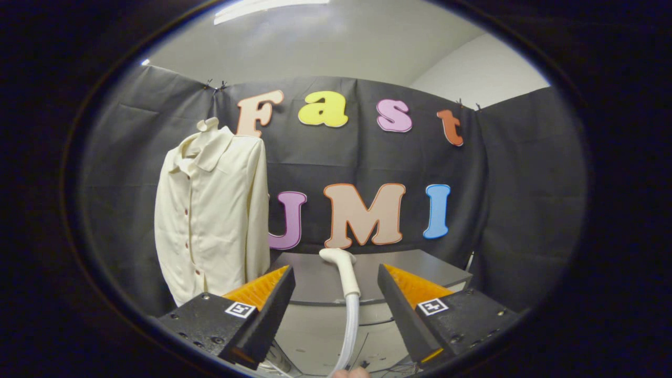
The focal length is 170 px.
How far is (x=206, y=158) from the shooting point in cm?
31.5

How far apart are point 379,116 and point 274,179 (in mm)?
606

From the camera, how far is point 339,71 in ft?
5.157

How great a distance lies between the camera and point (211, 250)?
0.286m

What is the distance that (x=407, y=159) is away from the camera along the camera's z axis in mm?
749

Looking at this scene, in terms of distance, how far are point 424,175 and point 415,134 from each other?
0.248 meters

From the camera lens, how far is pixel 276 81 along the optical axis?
709 mm

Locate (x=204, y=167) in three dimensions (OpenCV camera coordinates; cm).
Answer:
(-32.8, -7.9, 31.3)

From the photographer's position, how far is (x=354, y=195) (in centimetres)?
70.9

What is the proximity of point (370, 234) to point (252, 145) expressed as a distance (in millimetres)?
590

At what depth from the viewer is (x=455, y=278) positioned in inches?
11.39

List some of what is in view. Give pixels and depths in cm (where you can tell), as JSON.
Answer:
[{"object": "shirt", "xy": [212, 220], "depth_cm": 29.9}, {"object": "garment steamer", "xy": [344, 270]}, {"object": "black cloth wall", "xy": [525, 199]}, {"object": "worktop", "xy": [420, 270], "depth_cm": 36.9}, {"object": "pale hanger hook", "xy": [208, 124]}, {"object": "glossy white hose", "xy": [350, 331]}]

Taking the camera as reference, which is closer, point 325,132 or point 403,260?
point 403,260

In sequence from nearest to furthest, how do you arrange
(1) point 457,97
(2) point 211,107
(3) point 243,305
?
(3) point 243,305
(2) point 211,107
(1) point 457,97

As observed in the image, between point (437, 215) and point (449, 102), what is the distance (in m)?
0.911

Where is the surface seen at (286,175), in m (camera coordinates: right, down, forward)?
(-0.225, -0.096, 0.682)

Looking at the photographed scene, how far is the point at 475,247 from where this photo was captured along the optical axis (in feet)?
2.534

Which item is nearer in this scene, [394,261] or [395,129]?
[394,261]
